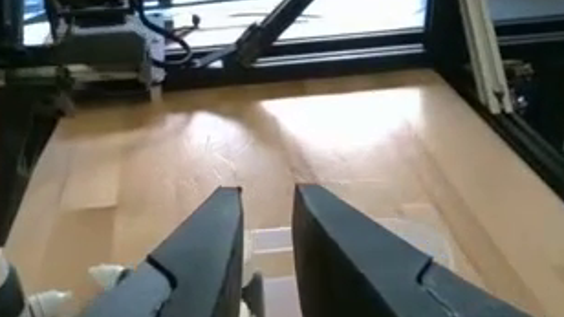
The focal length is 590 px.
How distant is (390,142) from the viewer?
54.0 centimetres

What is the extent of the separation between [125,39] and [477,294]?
224 mm

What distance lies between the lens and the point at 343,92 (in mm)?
617

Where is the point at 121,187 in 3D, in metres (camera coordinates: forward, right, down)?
(0.475, -0.132, 0.024)

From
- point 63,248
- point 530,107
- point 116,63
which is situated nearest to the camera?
point 116,63

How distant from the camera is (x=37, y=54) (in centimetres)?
25.9

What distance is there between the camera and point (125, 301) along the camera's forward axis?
0.064 m

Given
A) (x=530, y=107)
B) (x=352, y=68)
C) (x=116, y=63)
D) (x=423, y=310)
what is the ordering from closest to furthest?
(x=423, y=310)
(x=116, y=63)
(x=352, y=68)
(x=530, y=107)

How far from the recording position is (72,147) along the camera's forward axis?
0.525 meters

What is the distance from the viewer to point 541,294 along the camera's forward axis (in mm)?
393

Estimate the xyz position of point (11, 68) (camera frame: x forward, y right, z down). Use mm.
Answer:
(257, -125, -41)

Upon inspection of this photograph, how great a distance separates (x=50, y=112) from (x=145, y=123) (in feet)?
0.931

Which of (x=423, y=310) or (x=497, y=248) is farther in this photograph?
(x=497, y=248)

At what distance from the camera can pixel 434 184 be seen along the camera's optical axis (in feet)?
1.601

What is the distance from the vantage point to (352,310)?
77mm

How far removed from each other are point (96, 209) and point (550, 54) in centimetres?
51.0

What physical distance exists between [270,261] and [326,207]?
1.050 ft

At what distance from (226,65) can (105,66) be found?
0.363m

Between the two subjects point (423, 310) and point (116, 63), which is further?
point (116, 63)

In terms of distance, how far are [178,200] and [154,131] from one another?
4.48 inches

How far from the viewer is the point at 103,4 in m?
0.556

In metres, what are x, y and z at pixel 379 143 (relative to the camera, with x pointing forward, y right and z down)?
(0.537, 0.083, -0.014)

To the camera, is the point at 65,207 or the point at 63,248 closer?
the point at 63,248
